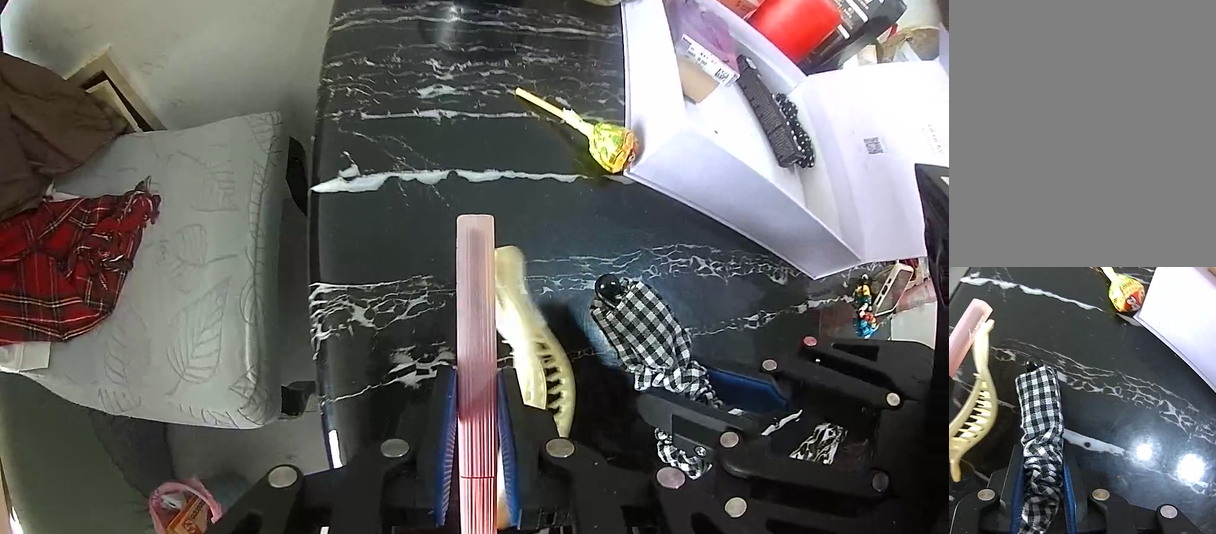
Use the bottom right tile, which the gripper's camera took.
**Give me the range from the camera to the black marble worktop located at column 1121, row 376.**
15.5 cm from the camera.

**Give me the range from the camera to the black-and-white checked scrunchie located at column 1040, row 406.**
11.0 cm from the camera.

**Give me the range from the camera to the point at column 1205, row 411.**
15.0 cm from the camera.

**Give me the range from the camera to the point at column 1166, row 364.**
15.6 cm from the camera.

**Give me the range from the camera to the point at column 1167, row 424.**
14.9 cm from the camera.

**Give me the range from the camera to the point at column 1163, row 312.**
13.3 cm from the camera.

